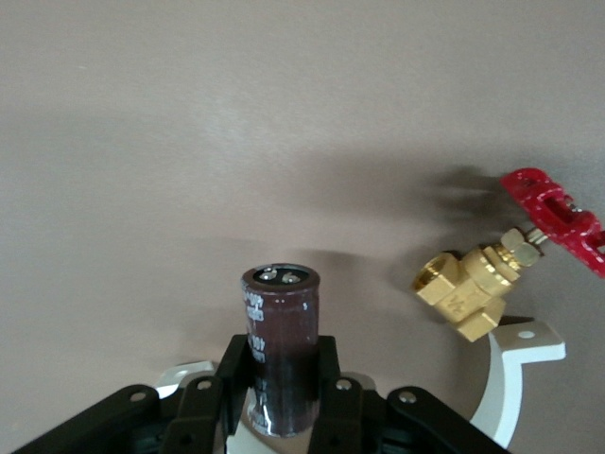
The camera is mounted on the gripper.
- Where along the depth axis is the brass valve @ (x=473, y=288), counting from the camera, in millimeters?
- It's roughly 156 millimeters from the lens.
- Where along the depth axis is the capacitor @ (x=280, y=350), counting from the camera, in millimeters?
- It's roughly 133 millimeters from the lens.
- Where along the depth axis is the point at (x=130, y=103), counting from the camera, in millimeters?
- It's roughly 191 millimeters from the lens.
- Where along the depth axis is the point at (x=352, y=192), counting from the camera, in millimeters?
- It's roughly 181 millimeters from the lens.
